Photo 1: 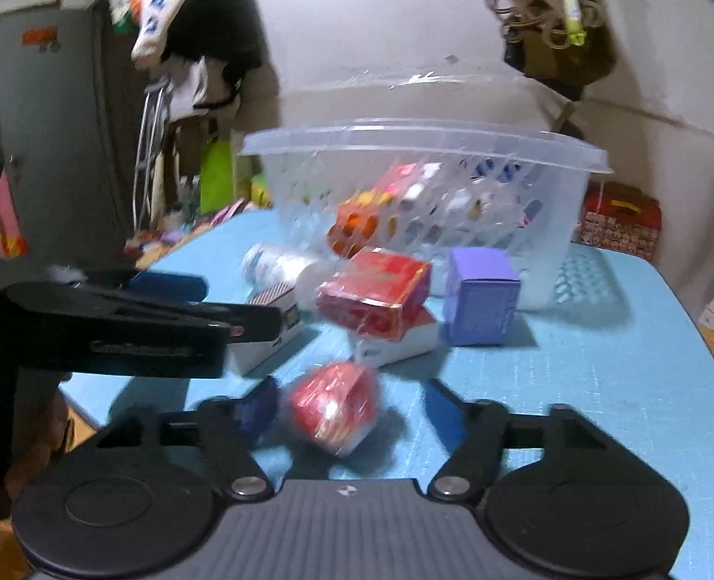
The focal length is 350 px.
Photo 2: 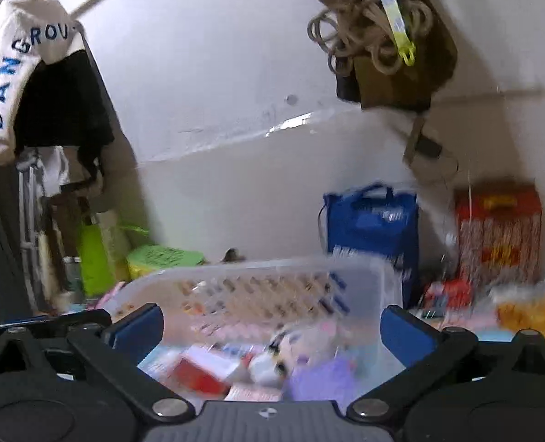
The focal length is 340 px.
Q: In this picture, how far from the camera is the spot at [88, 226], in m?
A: 1.073
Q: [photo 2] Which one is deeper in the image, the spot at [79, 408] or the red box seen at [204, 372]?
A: red box seen at [204, 372]
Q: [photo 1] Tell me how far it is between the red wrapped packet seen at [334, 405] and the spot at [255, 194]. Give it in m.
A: 1.136
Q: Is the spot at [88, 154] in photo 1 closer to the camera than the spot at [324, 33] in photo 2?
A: No.
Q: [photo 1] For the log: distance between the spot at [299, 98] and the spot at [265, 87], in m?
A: 0.158
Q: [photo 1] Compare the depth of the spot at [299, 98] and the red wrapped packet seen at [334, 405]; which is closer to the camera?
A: red wrapped packet seen at [334, 405]
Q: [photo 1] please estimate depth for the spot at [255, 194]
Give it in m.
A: 1.134
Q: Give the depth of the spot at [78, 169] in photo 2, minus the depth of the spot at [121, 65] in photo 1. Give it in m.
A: -0.377
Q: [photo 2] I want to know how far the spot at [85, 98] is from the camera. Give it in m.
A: 1.016
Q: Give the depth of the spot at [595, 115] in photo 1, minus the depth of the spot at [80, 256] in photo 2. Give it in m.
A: -0.389
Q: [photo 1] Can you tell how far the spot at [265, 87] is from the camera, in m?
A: 1.086
